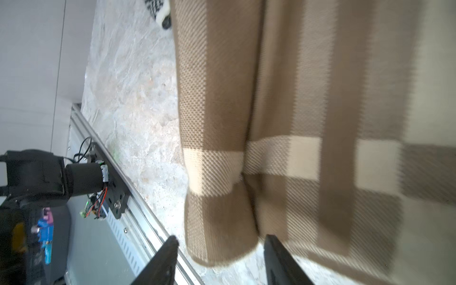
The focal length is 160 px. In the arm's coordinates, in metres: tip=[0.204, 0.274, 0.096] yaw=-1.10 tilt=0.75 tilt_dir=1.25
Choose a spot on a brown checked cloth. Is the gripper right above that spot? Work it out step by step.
Brown checked cloth: pixel (317, 86)
Spot straight below the gripper: (260, 210)
Offset right in the picture ≈ 0.047 m
Offset up in the picture ≈ 0.097 m
Picture right, in the arm's axes = (cos(yaw), sin(yaw)) = (cos(-1.10), sin(-1.10)) = (0.454, -0.891)
Picture up, in the arm's axes = (-sin(yaw), cos(yaw)) = (0.891, 0.454)
Move = offset right × picture right + offset up × picture up = 0.047 × (0.454, -0.891) + 0.097 × (0.891, 0.454) = (0.108, 0.002) m
New position = tip + move = (0.204, 0.274) + (0.108, 0.002) = (0.312, 0.276) m
Length of the move = √(0.108² + 0.002²) = 0.108 m
Lined up (within 0.02 m)? 0.108 ≥ 0.02, so no
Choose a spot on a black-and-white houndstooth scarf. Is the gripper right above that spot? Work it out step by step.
Black-and-white houndstooth scarf: pixel (162, 10)
Spot straight below the gripper: (260, 210)
Offset right in the picture ≈ -0.144 m
Offset up in the picture ≈ 0.245 m
Picture right, in the arm's axes = (cos(yaw), sin(yaw)) = (cos(-1.10), sin(-1.10)) = (0.454, -0.891)
Picture up, in the arm's axes = (-sin(yaw), cos(yaw)) = (0.891, 0.454)
Move = offset right × picture right + offset up × picture up = -0.144 × (0.454, -0.891) + 0.245 × (0.891, 0.454) = (0.153, 0.240) m
New position = tip + move = (0.204, 0.274) + (0.153, 0.240) = (0.357, 0.514) m
Length of the move = √(0.153² + 0.240²) = 0.285 m
Lined up (within 0.02 m)? 0.285 ≥ 0.02, so no
